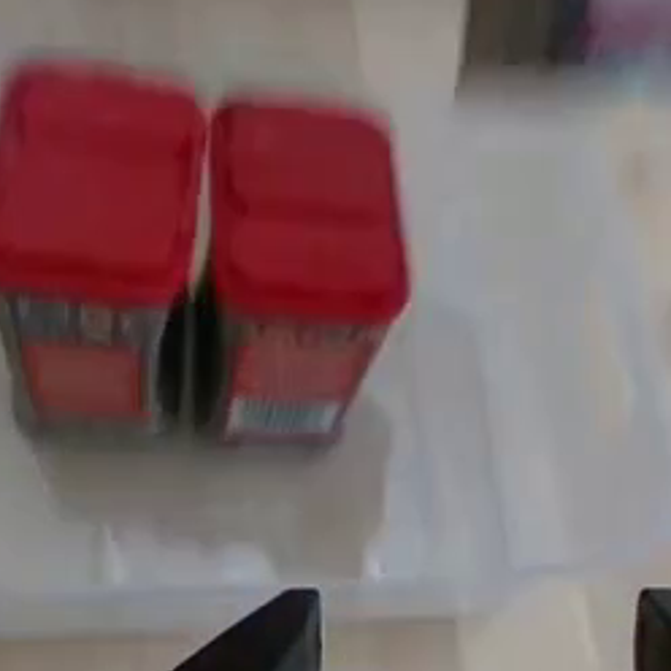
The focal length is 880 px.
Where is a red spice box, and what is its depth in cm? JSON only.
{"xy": [85, 204], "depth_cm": 19.3}
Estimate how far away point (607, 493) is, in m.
0.304
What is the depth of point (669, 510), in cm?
30.9
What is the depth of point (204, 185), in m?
0.214
